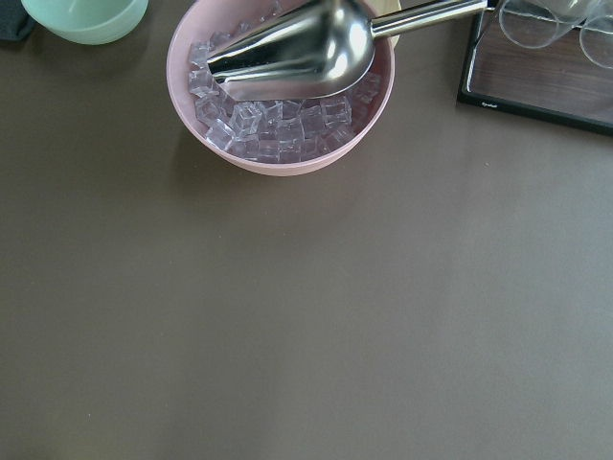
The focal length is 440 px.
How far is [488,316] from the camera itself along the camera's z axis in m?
0.423

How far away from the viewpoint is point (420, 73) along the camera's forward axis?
48.7cm

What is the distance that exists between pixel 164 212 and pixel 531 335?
0.378 meters

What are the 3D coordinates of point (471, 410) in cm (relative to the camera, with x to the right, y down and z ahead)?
(14.9, 16.6, 40.3)

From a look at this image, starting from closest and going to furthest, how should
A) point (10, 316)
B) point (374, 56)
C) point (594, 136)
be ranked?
1. point (374, 56)
2. point (10, 316)
3. point (594, 136)

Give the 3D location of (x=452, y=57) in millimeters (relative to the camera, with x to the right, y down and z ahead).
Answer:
(161, -191, 492)

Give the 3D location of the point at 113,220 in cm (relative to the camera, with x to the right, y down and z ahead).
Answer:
(-19.7, -0.8, 45.0)

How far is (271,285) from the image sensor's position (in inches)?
17.02

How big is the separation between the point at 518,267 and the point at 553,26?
263mm

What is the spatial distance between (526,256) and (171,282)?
0.350m

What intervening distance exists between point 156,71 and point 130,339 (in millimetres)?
289

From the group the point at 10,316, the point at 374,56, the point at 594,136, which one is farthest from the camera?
the point at 594,136

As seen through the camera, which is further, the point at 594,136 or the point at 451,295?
the point at 594,136

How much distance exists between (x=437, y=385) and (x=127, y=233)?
0.334m

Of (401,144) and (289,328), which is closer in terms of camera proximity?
(289,328)

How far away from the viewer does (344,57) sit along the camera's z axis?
14.83 inches

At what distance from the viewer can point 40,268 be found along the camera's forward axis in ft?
1.439

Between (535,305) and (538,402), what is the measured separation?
0.089m

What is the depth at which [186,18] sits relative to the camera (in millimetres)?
396

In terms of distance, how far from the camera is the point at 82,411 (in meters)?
0.406

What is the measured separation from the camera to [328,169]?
461 millimetres

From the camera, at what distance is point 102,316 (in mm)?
427
